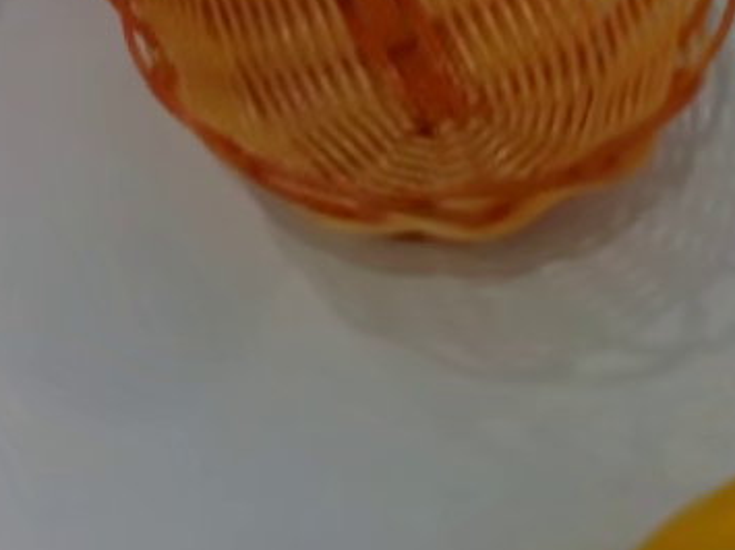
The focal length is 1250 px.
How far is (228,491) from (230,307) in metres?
0.041

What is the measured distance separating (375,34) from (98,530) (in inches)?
4.97

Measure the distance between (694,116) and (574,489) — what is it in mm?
91

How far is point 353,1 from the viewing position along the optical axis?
0.292 m

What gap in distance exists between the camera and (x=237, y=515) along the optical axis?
0.229 meters

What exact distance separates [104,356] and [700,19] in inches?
5.59

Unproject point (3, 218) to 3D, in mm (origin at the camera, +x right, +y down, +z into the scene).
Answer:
(-80, -13, 275)

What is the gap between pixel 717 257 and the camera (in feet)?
0.823

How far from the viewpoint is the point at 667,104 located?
253 millimetres

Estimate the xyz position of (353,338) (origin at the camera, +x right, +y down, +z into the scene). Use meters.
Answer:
(-0.003, 0.013, 0.249)

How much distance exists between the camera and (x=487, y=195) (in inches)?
9.41

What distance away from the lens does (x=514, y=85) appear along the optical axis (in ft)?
0.897

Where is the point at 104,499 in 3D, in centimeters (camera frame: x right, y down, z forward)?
(-5.0, 4.2, 23.4)

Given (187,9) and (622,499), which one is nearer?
(622,499)

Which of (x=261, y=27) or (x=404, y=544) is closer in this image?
(x=404, y=544)

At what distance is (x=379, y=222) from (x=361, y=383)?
1.24 inches

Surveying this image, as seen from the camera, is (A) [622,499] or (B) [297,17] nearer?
(A) [622,499]

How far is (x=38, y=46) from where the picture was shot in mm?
304

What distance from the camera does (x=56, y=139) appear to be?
11.27 inches

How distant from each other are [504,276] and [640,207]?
32 millimetres

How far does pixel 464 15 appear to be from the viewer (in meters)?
0.286
